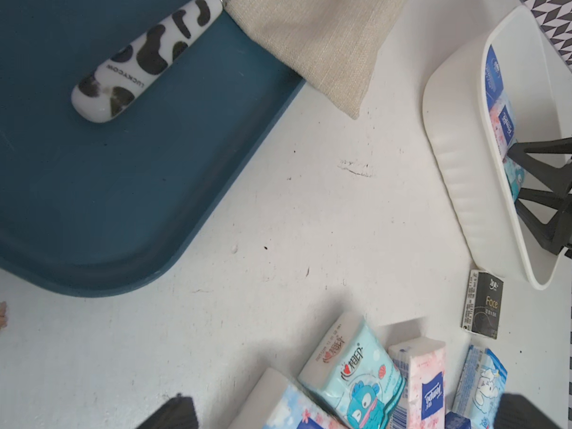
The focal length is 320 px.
The distance from the fingertips to the beige cloth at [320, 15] is 7.7 inches.
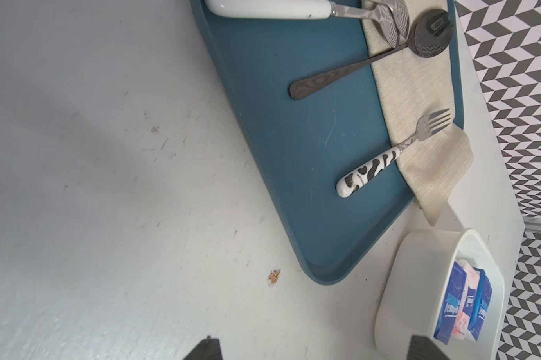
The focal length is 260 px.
The distance from the fingertips to the beige cloth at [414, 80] is 10.6 inches.
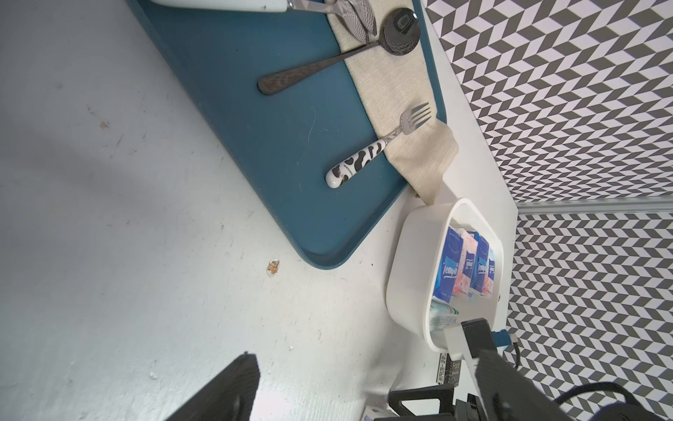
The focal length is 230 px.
The distance from the fingertips to the cow-patterned fork is 11.0 inches.
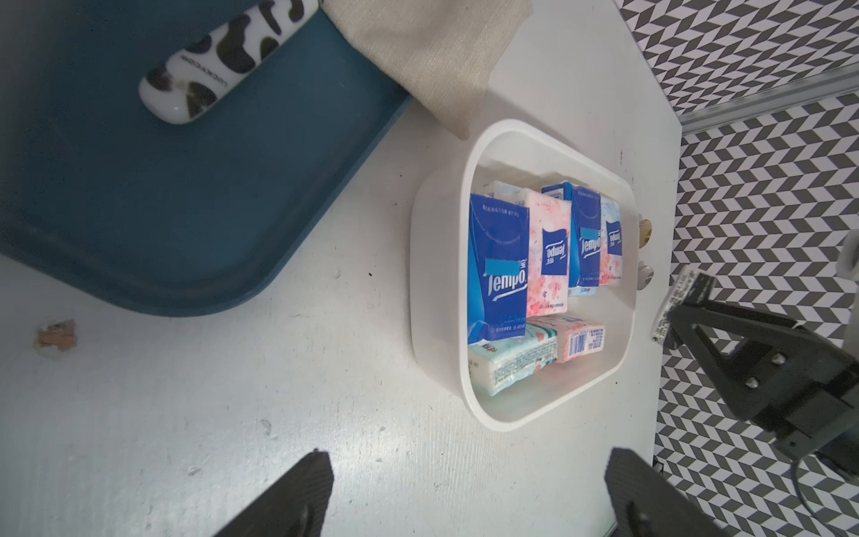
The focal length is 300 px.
The distance from the fingertips to the blue tray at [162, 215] is 5.4 inches.
